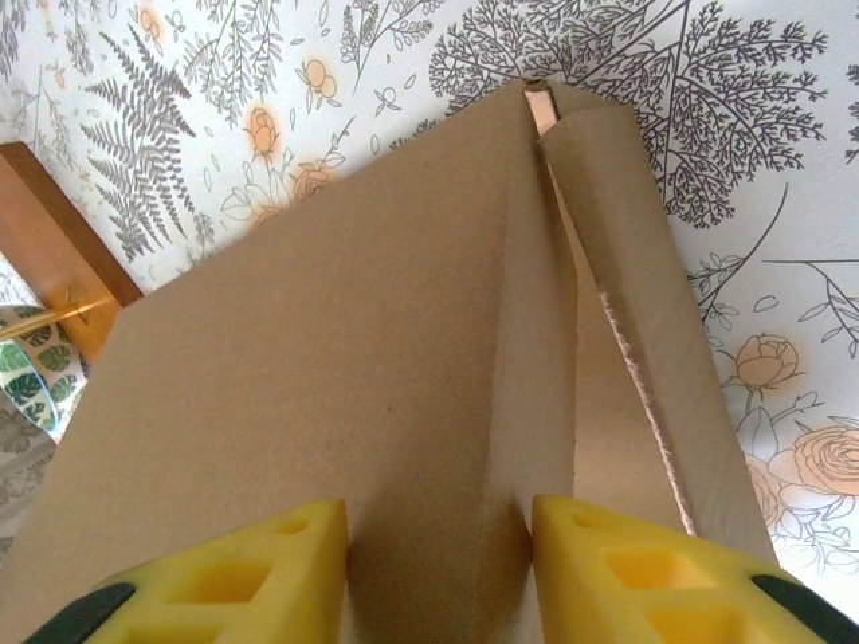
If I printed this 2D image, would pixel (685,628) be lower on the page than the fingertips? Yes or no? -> Yes.
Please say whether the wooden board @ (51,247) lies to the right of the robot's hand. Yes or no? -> No.
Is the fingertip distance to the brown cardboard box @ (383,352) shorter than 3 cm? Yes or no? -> No.
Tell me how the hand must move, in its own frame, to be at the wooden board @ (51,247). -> 27.8 cm left / 3.9 cm down / 29.9 cm forward.
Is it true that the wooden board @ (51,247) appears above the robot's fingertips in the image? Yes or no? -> Yes.
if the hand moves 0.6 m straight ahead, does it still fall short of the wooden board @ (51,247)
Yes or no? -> No.
